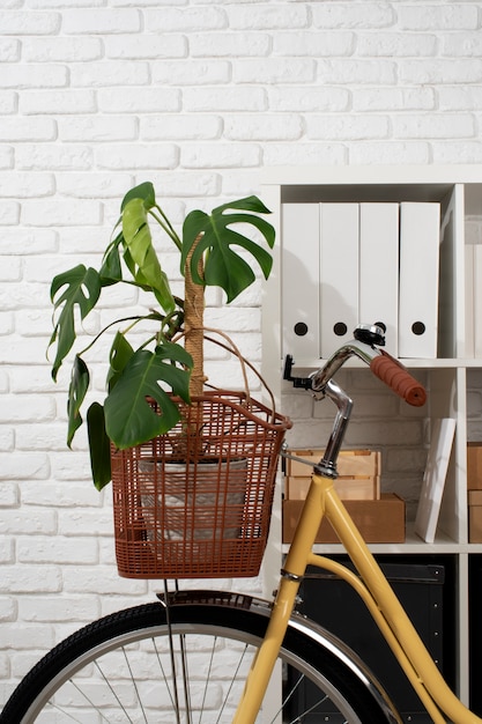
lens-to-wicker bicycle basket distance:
1.89 meters.
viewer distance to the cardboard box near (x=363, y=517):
2.43 meters.
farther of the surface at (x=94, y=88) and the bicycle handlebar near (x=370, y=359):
The surface at (x=94, y=88).
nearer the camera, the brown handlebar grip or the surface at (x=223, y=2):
The brown handlebar grip.
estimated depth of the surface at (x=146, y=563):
1.92 meters.
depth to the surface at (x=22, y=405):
2.88 meters.
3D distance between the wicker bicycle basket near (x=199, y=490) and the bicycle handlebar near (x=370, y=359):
0.36 meters.
